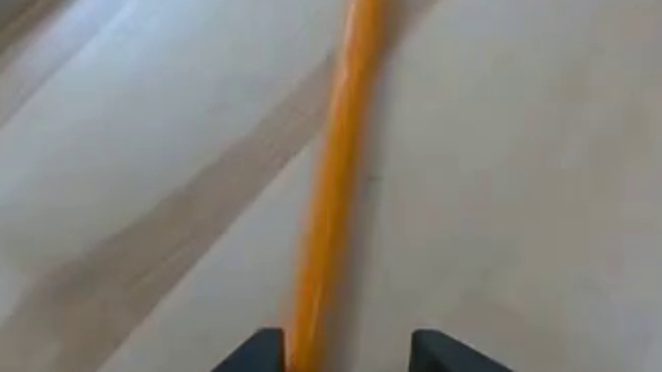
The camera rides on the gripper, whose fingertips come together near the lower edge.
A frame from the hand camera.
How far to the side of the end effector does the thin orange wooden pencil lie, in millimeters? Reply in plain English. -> Should be 3 millimeters to the right.
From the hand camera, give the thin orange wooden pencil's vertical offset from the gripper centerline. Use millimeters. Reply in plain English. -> 52 millimeters up relative to the gripper axis.
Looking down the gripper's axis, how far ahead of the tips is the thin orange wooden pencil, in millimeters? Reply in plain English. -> Looks like 47 millimeters.
